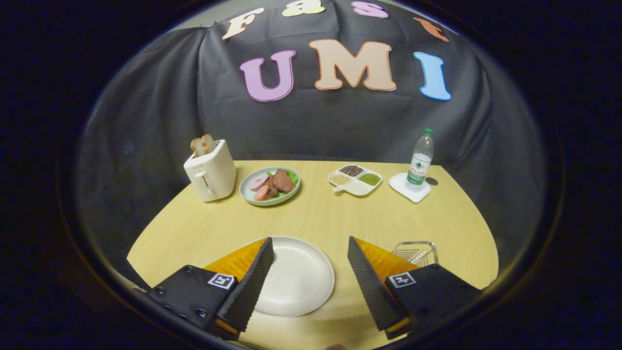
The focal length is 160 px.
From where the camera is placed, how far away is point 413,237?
0.308 m

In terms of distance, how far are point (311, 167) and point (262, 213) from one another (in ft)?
1.022

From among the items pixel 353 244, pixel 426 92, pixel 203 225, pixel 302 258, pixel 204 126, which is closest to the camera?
pixel 353 244

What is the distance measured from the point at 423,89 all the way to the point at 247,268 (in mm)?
831

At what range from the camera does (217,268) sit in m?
0.076

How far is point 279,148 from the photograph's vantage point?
0.806m

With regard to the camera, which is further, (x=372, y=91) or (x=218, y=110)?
(x=218, y=110)

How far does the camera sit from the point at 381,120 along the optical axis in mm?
611

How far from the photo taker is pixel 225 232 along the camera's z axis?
0.363 m

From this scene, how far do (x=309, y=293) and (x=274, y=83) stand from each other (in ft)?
2.763

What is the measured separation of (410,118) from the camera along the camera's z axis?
56.5 cm

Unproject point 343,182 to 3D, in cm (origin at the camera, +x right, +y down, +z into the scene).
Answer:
(9.7, 0.3, 52.2)

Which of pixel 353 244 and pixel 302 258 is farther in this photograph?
pixel 302 258

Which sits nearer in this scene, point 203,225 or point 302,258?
point 302,258

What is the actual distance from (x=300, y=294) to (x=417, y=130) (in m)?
0.801

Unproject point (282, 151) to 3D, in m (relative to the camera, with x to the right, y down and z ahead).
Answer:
(-0.169, -0.181, 0.816)

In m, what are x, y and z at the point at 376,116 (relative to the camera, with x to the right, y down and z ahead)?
(0.274, -0.322, 0.605)

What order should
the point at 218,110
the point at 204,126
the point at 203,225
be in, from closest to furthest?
the point at 203,225, the point at 218,110, the point at 204,126

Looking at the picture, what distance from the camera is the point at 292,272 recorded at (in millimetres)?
262

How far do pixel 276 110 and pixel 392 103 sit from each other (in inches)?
20.93

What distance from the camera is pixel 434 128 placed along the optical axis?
54.3 cm

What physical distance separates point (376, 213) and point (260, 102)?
0.730 m

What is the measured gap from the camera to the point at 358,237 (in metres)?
0.338
